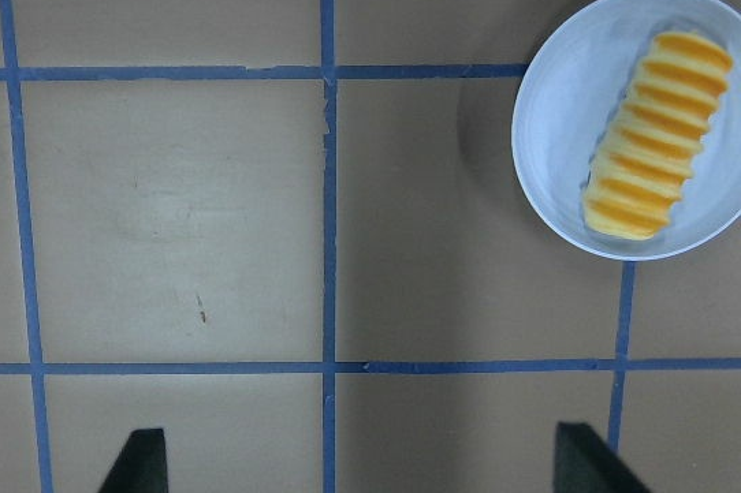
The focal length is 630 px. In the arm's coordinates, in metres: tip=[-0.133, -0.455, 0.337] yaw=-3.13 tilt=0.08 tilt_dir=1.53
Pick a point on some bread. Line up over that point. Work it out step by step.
Bread: pixel (658, 133)
Going straight down, the gripper lands at: (324, 204)
Error right in the picture ≈ 0.234 m
Error up in the picture ≈ 0.056 m
Picture right, in the arm's axes = (cos(yaw), sin(yaw)) = (cos(-3.13), sin(-3.13)) = (-1.000, -0.012)
Picture up, in the arm's axes = (-sin(yaw), cos(yaw)) = (0.012, -1.000)
Move = error right × picture right + error up × picture up = 0.234 × (-1.000, -0.012) + 0.056 × (0.012, -1.000) = (-0.233, -0.059) m
New position = tip + move = (-0.133, -0.455) + (-0.233, -0.059) = (-0.366, -0.514) m
Distance to move = √((-0.233)² + (-0.059)²) = 0.240 m
Lined up already (within 0.02 m)? 0.240 ≥ 0.02, so no
